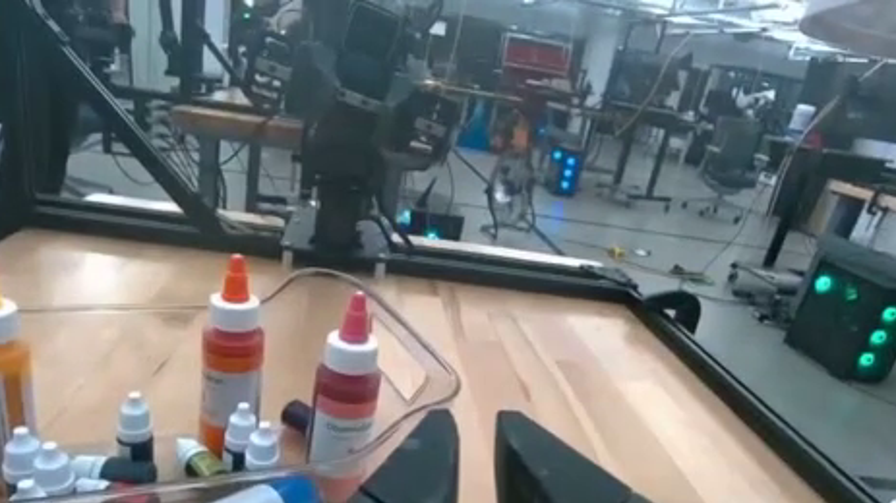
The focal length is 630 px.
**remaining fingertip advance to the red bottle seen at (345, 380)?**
Roughly 0.206 meters ahead of the tips.

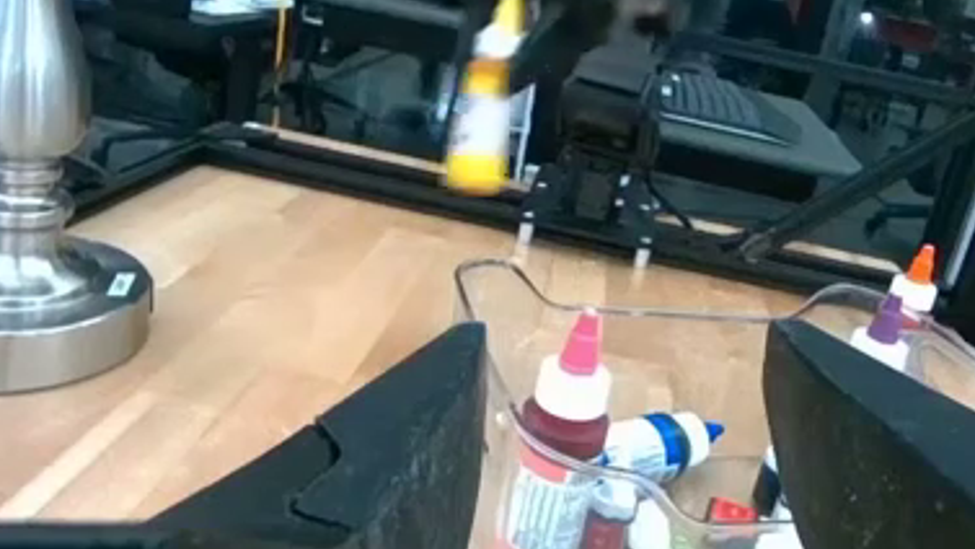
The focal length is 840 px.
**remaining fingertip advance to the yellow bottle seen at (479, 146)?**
Roughly 0.384 meters ahead of the tips.

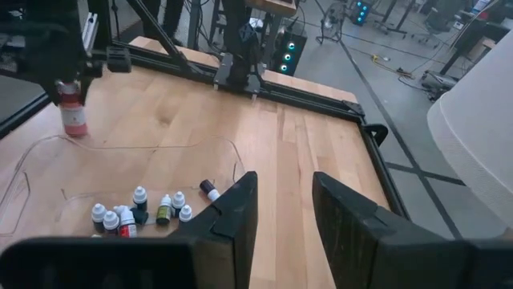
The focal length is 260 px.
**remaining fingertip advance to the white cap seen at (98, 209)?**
Roughly 0.185 meters ahead of the tips.

